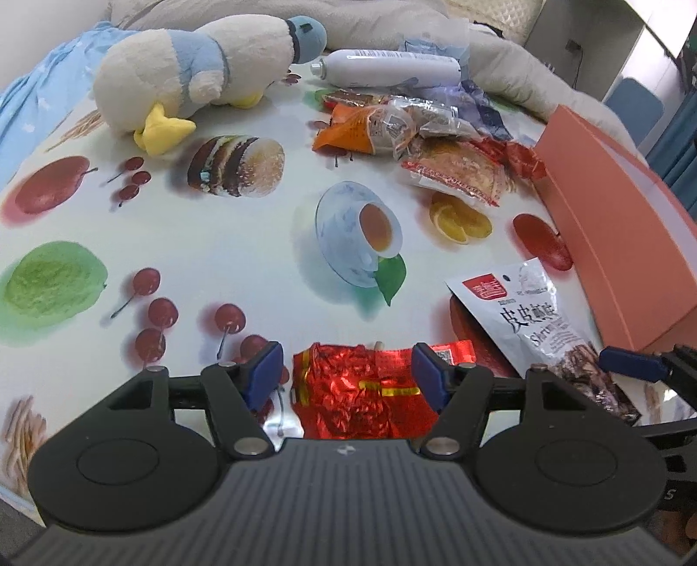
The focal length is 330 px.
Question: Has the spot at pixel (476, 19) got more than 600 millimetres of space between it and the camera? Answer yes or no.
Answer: yes

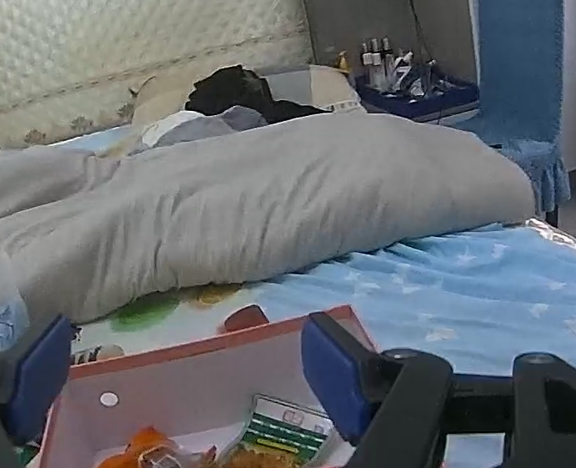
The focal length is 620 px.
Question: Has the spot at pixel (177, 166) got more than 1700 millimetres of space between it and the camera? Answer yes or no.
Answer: no

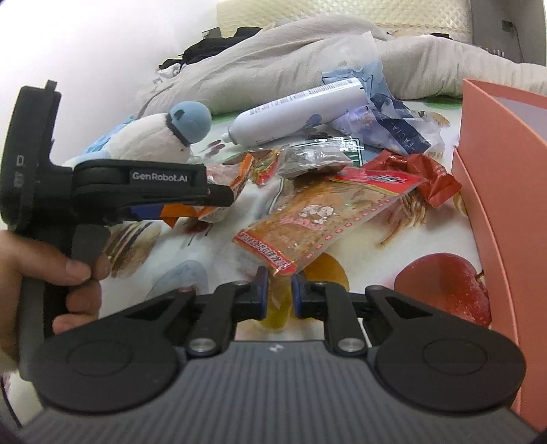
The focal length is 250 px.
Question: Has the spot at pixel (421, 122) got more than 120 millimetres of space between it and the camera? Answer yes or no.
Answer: yes

